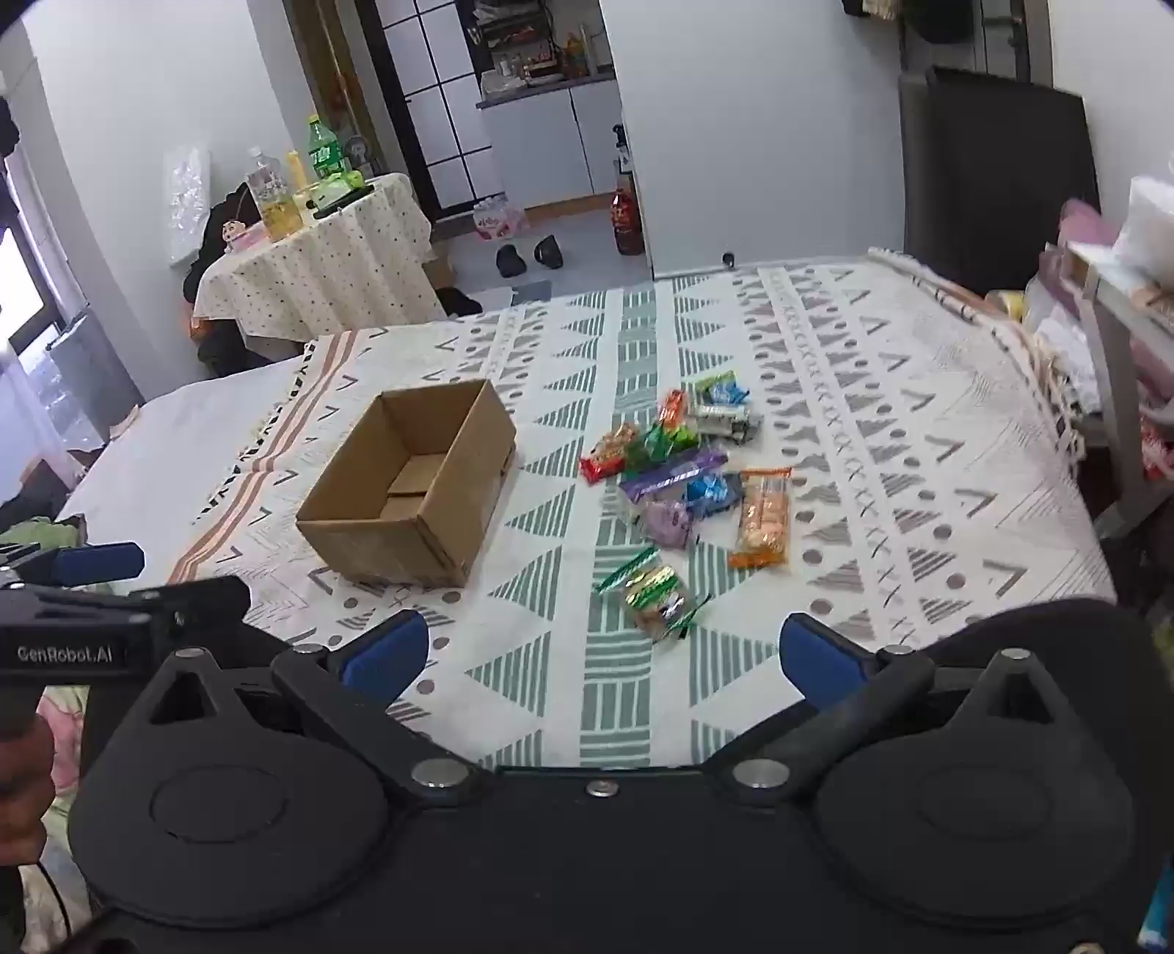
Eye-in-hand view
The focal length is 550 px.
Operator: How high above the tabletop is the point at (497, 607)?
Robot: 0.000 m
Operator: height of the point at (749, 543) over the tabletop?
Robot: 0.022 m
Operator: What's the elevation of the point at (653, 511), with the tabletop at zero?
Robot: 0.029 m
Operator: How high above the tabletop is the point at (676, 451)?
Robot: 0.017 m
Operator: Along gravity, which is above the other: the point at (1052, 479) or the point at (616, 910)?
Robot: the point at (616, 910)
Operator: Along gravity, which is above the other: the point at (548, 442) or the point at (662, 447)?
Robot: the point at (662, 447)
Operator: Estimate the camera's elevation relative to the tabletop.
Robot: 0.378 m
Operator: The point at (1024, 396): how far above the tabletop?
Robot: 0.028 m
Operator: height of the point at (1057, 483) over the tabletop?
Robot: 0.018 m
